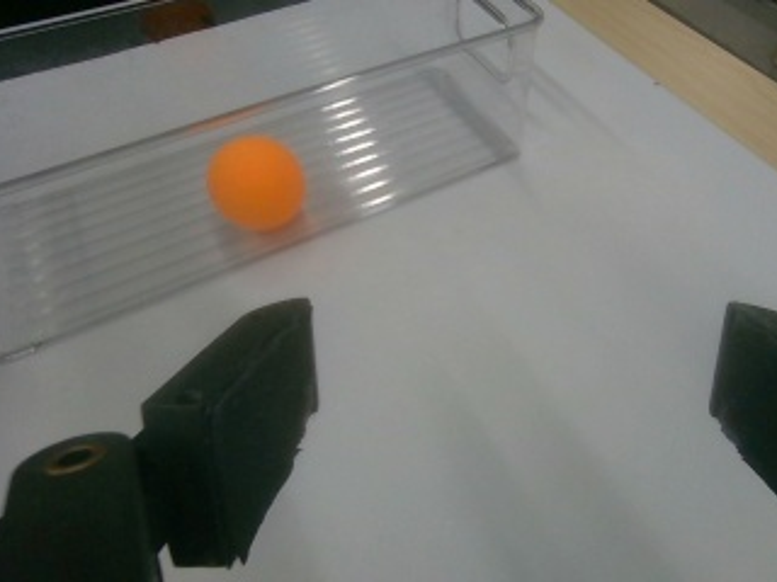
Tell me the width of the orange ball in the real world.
My estimate is 0.040 meters.
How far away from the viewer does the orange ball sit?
I'd estimate 0.222 meters.
